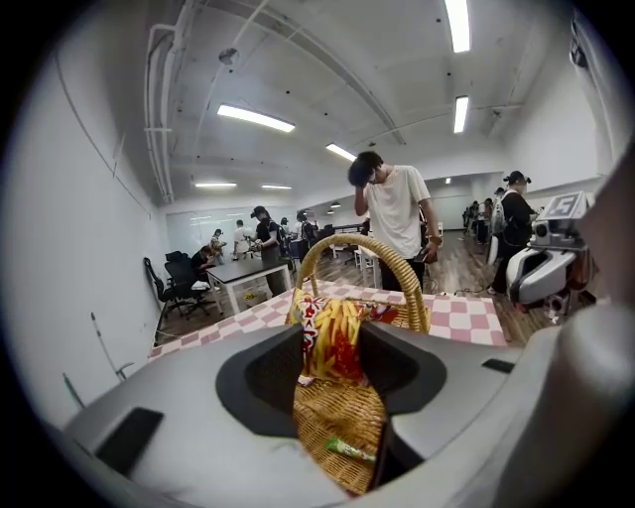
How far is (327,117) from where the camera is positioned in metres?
2.72

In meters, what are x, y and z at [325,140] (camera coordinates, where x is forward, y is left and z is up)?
(3.686, 0.088, 3.065)

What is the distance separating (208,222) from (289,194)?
3.29 metres

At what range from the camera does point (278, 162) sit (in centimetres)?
461.9

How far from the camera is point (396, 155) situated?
3876mm

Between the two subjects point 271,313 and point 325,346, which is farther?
point 271,313

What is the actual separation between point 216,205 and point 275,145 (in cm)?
277.9

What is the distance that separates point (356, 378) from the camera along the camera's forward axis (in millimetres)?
83

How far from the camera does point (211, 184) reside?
337.4 centimetres

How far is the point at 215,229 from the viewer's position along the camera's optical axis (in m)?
4.25

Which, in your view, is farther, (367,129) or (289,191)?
(289,191)

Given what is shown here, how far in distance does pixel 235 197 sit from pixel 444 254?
6838 millimetres

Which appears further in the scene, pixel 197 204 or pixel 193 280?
pixel 197 204

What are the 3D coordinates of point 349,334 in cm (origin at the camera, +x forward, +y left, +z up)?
(8.9, -1.4, -5.6)

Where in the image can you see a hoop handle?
[362,249]

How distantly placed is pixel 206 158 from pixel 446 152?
679.6 centimetres

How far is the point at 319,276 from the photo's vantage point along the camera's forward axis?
3.48 metres

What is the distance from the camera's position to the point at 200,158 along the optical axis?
3.06 meters
